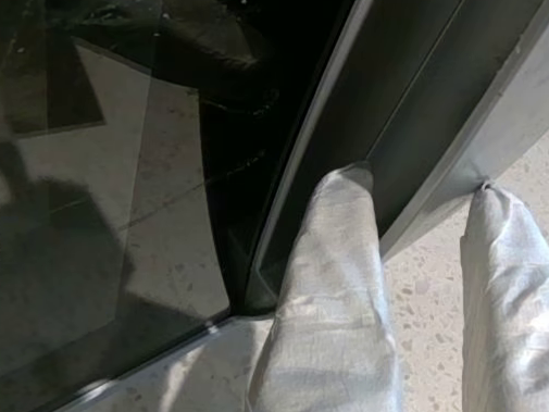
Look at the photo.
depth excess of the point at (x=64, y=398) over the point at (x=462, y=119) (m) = 0.092
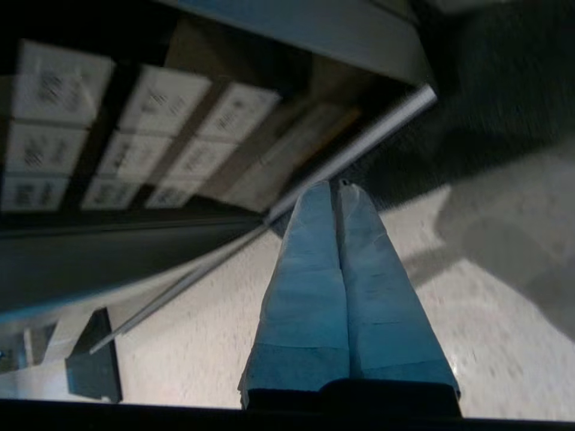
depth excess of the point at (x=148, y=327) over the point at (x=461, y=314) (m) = 0.244
